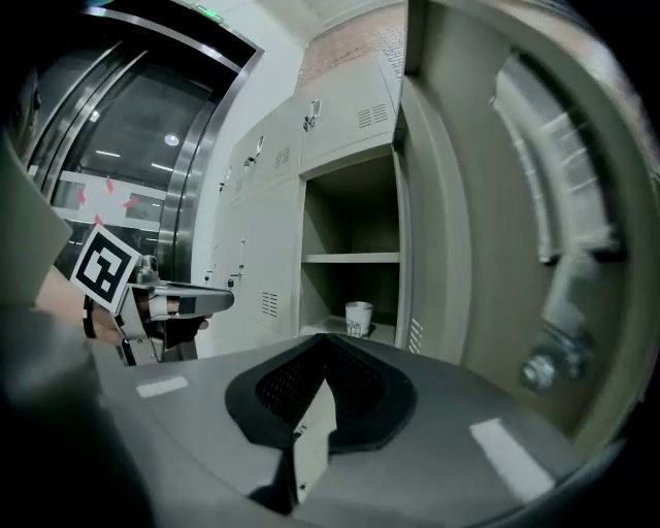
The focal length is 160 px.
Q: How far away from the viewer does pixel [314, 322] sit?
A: 48.1 cm
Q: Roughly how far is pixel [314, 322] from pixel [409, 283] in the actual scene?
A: 34.8 cm
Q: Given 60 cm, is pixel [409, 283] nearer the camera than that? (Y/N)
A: Y
